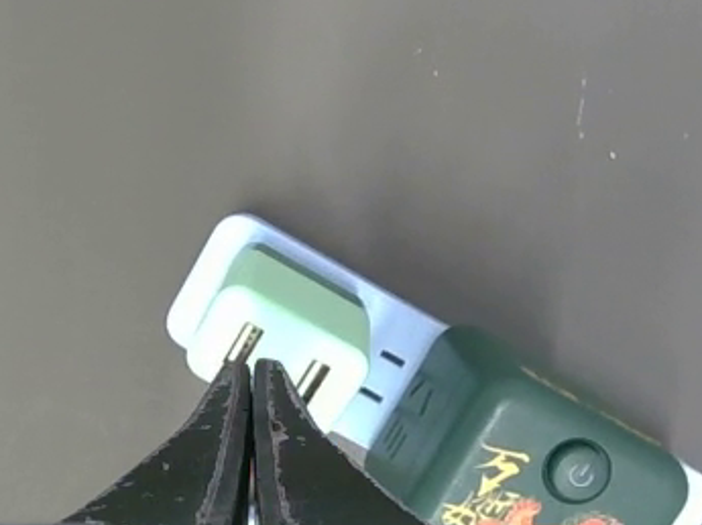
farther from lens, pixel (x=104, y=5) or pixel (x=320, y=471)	Pixel (x=104, y=5).
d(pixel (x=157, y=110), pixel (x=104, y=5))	4 centimetres.
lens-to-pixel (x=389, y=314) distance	24 centimetres.
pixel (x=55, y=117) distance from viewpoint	25 centimetres.
